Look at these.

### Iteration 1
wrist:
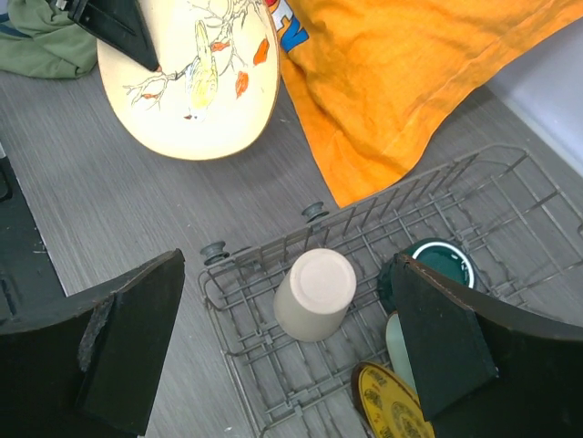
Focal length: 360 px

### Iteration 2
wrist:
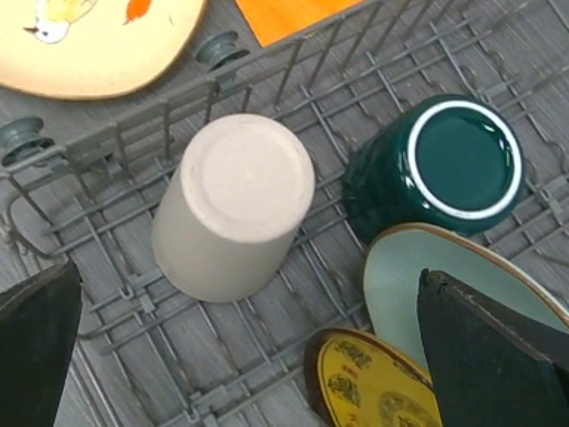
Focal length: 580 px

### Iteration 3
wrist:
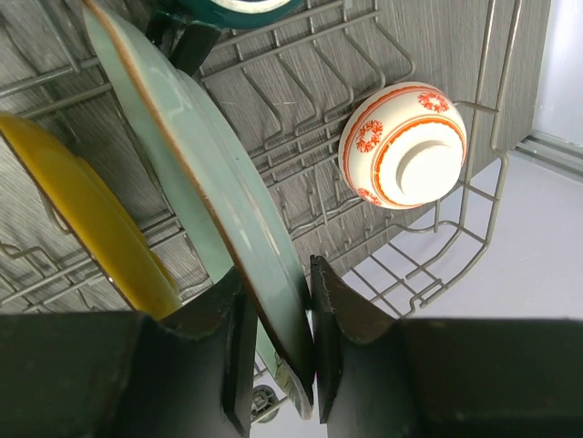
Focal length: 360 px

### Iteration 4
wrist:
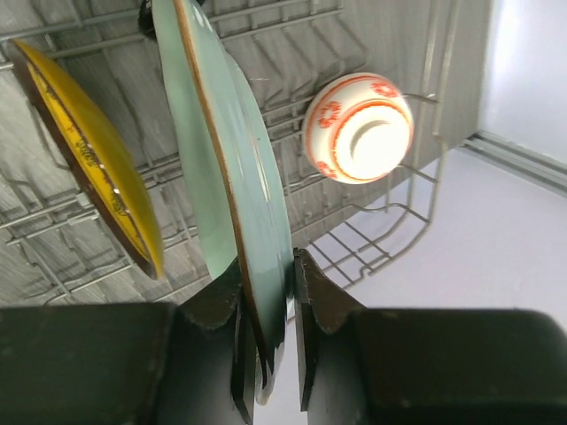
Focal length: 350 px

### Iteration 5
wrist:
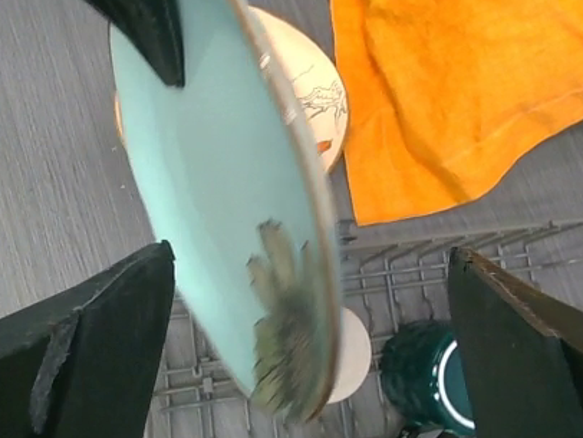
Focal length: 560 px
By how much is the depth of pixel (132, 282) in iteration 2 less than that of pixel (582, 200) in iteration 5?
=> 0.20 m
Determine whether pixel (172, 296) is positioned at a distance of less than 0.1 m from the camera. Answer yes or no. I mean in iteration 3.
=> No
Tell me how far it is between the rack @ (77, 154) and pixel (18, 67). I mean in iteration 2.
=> Approximately 0.09 m
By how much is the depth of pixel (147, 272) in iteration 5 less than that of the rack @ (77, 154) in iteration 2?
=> 0.19 m
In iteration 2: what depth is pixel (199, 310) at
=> Approximately 0.38 m
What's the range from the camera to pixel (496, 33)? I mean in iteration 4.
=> Approximately 0.45 m
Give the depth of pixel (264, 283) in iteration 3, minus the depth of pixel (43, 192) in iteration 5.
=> -0.37 m
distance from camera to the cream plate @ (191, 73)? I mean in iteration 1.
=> Approximately 0.39 m
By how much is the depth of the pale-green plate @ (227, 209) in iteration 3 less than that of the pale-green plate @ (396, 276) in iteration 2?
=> 0.24 m
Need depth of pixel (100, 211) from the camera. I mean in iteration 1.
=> Approximately 0.49 m
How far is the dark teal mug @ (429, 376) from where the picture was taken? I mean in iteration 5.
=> Approximately 0.41 m
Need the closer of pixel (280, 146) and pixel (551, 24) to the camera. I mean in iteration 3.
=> Pixel (280, 146)
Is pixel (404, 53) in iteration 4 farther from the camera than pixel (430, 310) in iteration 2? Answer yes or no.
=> Yes
